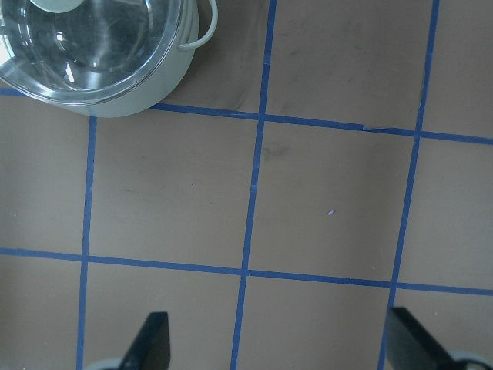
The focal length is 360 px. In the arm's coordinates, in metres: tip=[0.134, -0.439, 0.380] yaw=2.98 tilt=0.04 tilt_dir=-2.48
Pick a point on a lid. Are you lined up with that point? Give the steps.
Lid: pixel (71, 52)
Where the gripper would land: (251, 207)
Offset right in the picture ≈ -0.232 m
Offset up in the picture ≈ 0.213 m
Picture right, in the arm's axes = (cos(yaw), sin(yaw)) = (cos(2.98), sin(2.98)) = (-0.987, 0.161)
Picture up, in the arm's axes = (-sin(yaw), cos(yaw)) = (-0.161, -0.987)
Move = offset right * picture right + offset up * picture up = -0.232 * (-0.987, 0.161) + 0.213 * (-0.161, -0.987) = (0.195, -0.248) m
New position = tip + move = (0.134, -0.439) + (0.195, -0.248) = (0.329, -0.687) m
Length of the move = sqrt(0.195^2 + (-0.248)^2) = 0.315 m
Lined up (within 0.02 m)? 0.315 >= 0.02, so no
